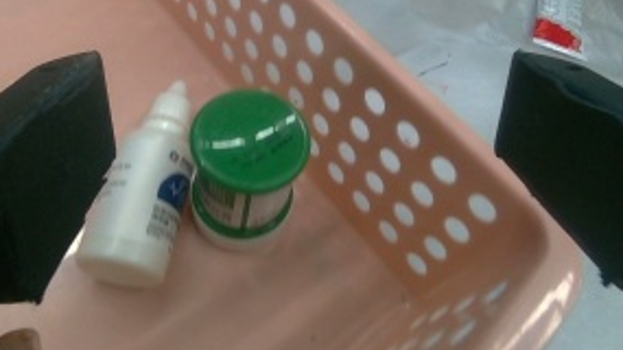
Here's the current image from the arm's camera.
Q1. Someone told to hand over the right one of the green lid at column 248, row 162 and the small white dropper bottle at column 138, row 193, as seen in this photo, gives the green lid at column 248, row 162. Was that wrong?
A1. No.

Q2. Should a rope on the small white dropper bottle at column 138, row 193 be pulled rightwards to centre it in the frame?
A2. Yes.

